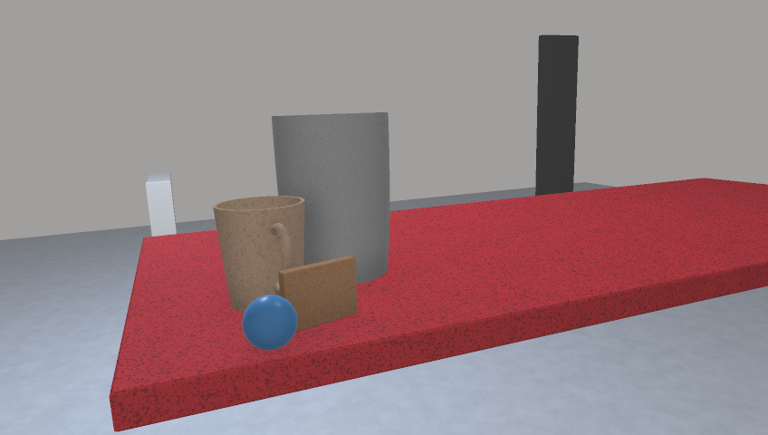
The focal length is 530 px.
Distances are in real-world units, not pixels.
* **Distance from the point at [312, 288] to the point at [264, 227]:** 73mm
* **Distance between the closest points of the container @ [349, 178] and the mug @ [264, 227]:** 8mm
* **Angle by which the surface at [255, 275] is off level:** 85°
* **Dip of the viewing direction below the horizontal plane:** 11°
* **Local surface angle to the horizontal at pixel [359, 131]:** 90°
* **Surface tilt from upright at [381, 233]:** 4°
